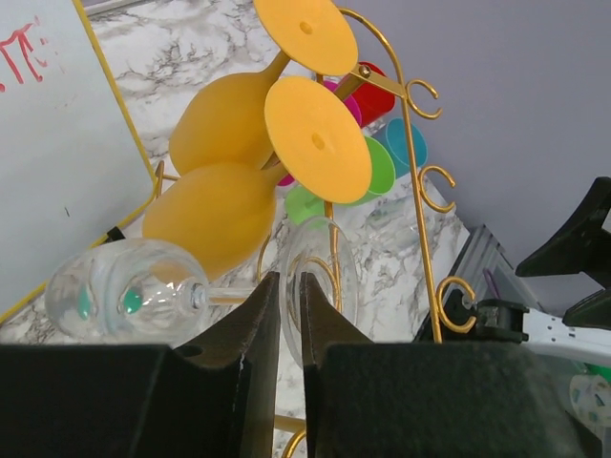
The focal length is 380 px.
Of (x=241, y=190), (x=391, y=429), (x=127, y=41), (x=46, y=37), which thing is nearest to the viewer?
(x=391, y=429)

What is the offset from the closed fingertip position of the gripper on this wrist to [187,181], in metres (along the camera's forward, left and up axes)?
(0.105, 0.076, 0.054)

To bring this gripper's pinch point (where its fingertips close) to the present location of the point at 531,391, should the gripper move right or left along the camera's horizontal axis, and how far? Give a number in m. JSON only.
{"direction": "right", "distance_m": 0.026}

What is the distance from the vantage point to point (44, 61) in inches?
11.90

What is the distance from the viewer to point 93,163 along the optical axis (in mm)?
372

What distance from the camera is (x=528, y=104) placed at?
67.3 centimetres

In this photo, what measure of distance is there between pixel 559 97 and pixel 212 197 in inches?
26.35

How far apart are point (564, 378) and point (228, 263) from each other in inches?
37.99

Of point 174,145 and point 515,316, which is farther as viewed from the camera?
point 515,316

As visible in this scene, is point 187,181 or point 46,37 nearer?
point 187,181

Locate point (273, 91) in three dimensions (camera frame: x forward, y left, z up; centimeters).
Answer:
(18.7, 1.8, 7.1)

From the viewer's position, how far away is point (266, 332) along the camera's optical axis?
0.285 feet

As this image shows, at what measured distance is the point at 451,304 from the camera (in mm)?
739

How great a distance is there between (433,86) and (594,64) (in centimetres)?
26.0

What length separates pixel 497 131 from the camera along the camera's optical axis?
733 mm

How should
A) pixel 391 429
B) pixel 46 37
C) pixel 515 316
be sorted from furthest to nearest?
pixel 515 316 → pixel 46 37 → pixel 391 429

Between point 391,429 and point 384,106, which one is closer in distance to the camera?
point 391,429

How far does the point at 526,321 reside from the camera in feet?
1.921

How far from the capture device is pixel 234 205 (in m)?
0.239

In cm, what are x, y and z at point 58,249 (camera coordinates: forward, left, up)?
(37.6, 25.4, -1.6)

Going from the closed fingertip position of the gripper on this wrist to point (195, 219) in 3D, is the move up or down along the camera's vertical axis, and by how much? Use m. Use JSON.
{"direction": "up", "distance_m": 0.028}

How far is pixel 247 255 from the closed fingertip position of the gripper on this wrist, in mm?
126

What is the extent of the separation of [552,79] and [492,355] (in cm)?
76.8

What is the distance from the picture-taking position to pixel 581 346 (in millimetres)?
544

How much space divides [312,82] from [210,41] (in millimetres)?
498

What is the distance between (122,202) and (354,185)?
1.051 ft

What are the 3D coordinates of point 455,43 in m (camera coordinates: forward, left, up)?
(0.680, -0.270, 0.349)
